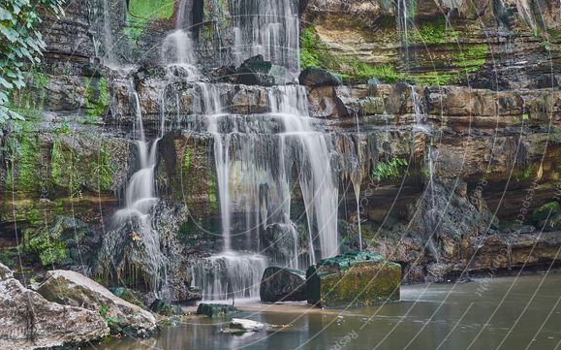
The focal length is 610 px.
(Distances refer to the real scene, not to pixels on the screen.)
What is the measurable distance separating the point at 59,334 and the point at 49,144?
19.0 ft

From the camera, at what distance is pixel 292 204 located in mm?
14211

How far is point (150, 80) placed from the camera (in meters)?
13.5

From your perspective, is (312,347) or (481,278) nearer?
(312,347)

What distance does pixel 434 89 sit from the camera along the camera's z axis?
16.2 m

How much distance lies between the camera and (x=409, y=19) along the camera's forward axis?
62.7ft

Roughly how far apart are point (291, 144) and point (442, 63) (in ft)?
24.0

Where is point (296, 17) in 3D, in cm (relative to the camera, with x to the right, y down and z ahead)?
(46, -479, 1885)

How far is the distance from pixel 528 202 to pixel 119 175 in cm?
1108

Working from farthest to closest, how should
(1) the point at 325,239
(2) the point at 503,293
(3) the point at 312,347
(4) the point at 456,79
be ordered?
1. (4) the point at 456,79
2. (1) the point at 325,239
3. (2) the point at 503,293
4. (3) the point at 312,347

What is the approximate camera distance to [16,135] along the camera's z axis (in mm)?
11511

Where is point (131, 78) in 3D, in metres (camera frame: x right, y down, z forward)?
(-3.38, -2.20, 13.73)

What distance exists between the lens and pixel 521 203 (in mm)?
17232

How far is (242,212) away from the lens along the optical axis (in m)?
13.4

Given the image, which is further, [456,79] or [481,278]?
[456,79]

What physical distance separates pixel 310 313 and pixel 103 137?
5867 mm

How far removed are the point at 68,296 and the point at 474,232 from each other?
11.0m

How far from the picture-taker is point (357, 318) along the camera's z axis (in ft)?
29.6

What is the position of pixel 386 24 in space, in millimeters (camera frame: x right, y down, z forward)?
(3237, -4619, 19178)

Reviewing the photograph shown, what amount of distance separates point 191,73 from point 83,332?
11.0m

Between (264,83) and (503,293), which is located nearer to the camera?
(503,293)

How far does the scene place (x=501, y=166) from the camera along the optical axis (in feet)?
53.1

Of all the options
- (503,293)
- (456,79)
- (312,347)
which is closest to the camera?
(312,347)
